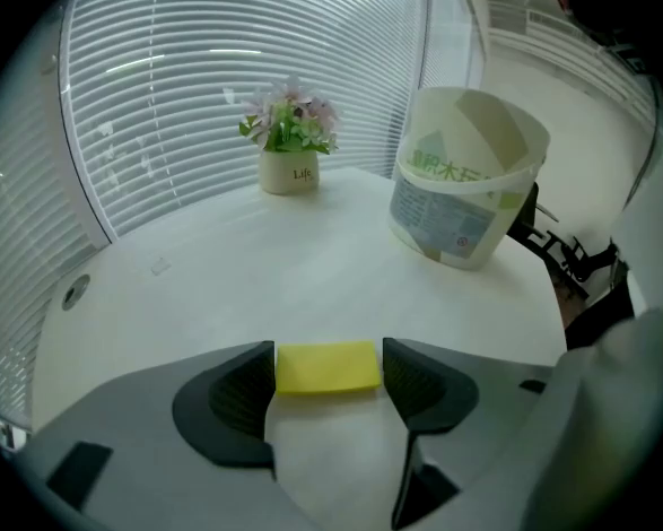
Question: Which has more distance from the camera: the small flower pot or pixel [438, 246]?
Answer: the small flower pot

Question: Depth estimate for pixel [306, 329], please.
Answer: About 0.12 metres.

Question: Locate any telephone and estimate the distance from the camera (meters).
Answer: I can't spot any telephone.

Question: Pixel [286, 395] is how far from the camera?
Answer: Roughly 0.09 metres.

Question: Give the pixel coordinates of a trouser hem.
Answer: I don't see a trouser hem.

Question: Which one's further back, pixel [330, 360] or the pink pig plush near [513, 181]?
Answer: I don't see the pink pig plush anywhere in the frame.

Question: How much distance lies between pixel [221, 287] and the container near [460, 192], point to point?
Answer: My estimate is 0.24 metres.

